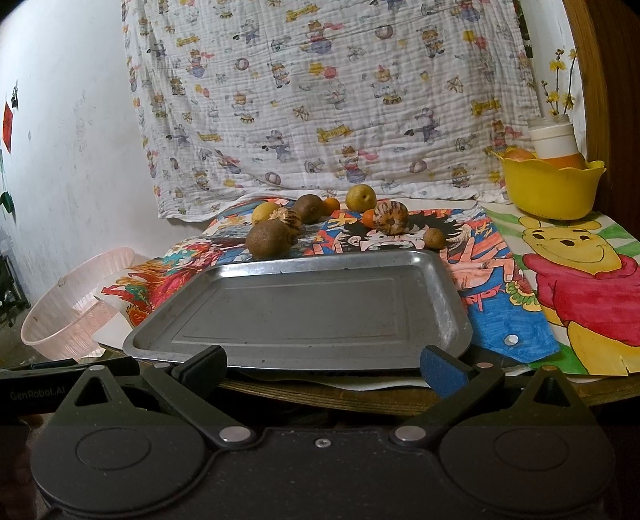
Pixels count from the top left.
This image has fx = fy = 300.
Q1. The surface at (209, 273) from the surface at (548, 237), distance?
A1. approximately 480 millimeters

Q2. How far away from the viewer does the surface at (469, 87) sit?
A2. approximately 427 millimeters

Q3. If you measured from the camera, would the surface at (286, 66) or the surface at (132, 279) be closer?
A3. the surface at (132, 279)

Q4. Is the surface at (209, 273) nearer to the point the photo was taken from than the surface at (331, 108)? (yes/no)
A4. yes

